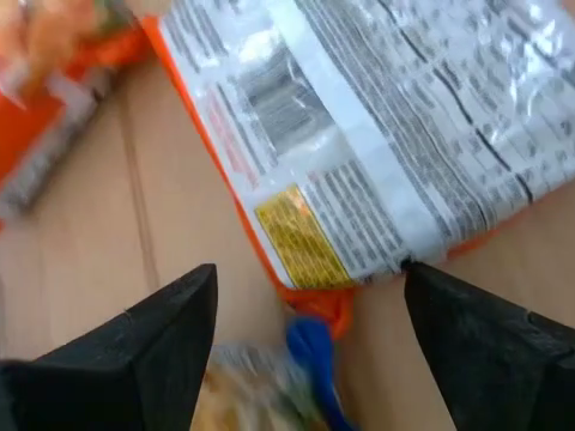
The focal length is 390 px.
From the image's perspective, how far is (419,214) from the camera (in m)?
0.10

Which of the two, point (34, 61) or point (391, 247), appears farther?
point (34, 61)

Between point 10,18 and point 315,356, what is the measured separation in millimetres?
164

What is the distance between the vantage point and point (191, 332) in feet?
0.27

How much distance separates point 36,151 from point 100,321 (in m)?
0.07

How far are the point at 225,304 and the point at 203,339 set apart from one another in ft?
0.15

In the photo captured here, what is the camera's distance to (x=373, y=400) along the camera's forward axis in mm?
120

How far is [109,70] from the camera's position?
0.499 ft

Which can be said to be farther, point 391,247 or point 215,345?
point 215,345

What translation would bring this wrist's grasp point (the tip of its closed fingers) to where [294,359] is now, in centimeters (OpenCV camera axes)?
(-0.6, 2.7, 1.7)

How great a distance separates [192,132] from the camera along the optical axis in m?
0.15

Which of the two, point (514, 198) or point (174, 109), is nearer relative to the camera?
point (514, 198)

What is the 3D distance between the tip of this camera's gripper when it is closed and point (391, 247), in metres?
0.02

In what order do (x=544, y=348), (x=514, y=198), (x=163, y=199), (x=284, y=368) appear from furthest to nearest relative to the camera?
(x=163, y=199) > (x=284, y=368) > (x=514, y=198) > (x=544, y=348)

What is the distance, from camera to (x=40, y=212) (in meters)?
0.16

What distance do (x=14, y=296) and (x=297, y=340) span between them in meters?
0.12

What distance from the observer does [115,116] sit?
0.16 meters

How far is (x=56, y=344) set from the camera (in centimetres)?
14.7

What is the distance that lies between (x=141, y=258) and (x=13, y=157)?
6.0 centimetres

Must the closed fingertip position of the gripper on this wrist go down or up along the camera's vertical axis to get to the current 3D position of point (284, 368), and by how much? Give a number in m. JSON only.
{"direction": "down", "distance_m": 0.030}

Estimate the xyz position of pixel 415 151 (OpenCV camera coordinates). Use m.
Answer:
(0.033, -0.017, 0.101)

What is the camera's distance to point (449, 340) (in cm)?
8.6

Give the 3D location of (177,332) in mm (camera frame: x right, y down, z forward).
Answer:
(-21, 23, 75)

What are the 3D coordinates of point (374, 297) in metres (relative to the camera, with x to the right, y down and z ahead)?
(0.028, 0.027, 0.126)

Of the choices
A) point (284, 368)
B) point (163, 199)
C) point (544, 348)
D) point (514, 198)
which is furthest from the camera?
point (163, 199)

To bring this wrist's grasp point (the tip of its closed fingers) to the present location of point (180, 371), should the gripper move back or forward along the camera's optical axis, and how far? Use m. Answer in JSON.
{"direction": "back", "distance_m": 0.033}

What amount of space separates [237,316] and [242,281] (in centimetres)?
1.2
